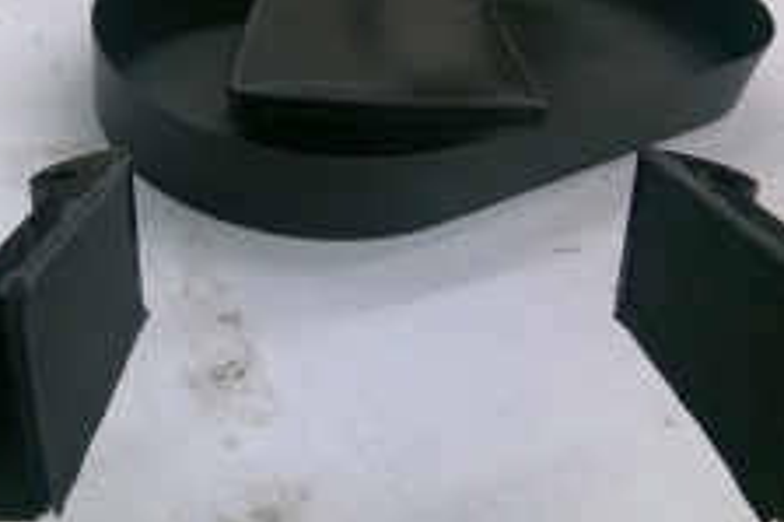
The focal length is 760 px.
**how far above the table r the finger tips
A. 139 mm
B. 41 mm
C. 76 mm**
C.

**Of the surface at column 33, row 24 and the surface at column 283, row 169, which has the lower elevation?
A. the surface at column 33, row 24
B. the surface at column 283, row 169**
A.

